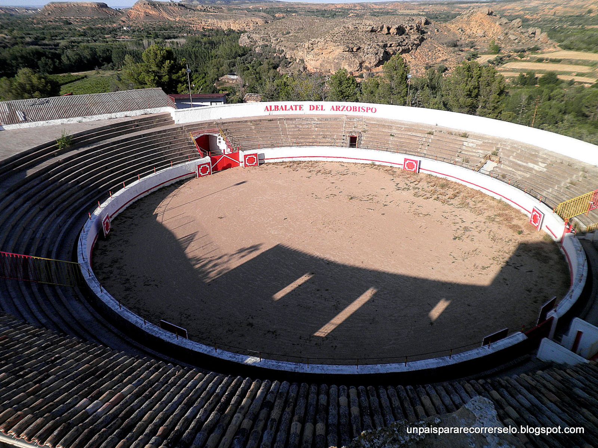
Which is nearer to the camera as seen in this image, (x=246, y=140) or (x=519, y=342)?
(x=519, y=342)

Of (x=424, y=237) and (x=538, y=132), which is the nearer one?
(x=424, y=237)

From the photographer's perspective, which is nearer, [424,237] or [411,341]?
[411,341]

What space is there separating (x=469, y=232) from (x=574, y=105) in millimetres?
28352

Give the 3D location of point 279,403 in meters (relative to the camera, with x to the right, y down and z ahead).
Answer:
(-0.44, 4.14, 9.51)

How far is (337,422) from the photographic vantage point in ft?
28.9

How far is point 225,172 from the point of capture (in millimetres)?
33188

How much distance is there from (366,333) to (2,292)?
13.8 m

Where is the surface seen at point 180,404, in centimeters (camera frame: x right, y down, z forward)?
(-270, 410, 937)

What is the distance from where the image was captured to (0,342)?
11.5 metres

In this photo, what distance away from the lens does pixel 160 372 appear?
11.2 m

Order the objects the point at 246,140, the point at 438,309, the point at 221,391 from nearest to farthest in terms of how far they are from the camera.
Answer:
the point at 221,391 → the point at 438,309 → the point at 246,140

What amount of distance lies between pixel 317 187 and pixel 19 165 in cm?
1852

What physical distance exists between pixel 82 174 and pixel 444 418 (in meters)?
26.1

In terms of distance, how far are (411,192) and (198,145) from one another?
18085 mm

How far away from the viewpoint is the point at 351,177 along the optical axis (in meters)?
31.5

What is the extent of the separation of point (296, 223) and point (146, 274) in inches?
355

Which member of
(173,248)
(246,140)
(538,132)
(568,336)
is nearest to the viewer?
(568,336)

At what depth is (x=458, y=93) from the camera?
41.6 metres

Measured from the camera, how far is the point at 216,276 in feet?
64.4

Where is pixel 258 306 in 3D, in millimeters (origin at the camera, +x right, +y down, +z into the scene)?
(-1724, 3503, 17516)

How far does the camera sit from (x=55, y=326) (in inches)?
569

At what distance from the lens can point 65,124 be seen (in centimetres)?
3212
